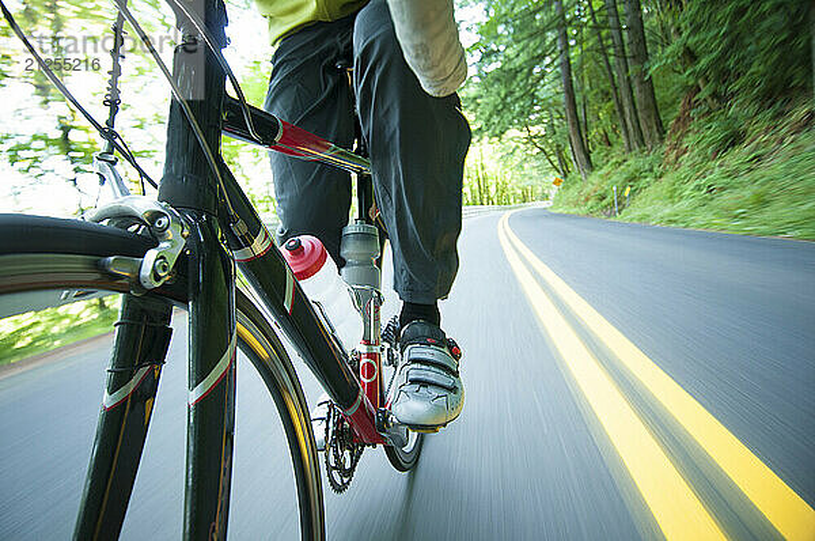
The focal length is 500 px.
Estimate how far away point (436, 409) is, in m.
0.810
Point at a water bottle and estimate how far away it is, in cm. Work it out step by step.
Position in the image: (323, 286)
Edge pixels: (294, 237), (357, 343)
Apparent span = √((357 − 294)² + (343 − 237)²) = 123 px
True span ≈ 19.3 cm
Distance = focal length × true span / apparent span = 500 × 19.3 / 123 = 78.5 cm
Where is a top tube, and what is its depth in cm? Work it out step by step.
Position in the image: (288, 139)
Edge pixels: (224, 114), (370, 169)
Apparent span = √((370 − 224)² + (169 − 114)²) = 156 px
True span ≈ 21.0 cm
Distance = focal length × true span / apparent span = 500 × 21.0 / 156 = 67.3 cm
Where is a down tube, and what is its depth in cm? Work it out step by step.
Position in the image: (295, 310)
Edge pixels: (222, 169), (374, 441)
Apparent span = √((374 − 222)² + (441 − 169)²) = 312 px
True span ≈ 38.8 cm
Distance = focal length × true span / apparent span = 500 × 38.8 / 312 = 62.2 cm
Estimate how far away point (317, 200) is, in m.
0.913
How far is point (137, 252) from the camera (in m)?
0.419
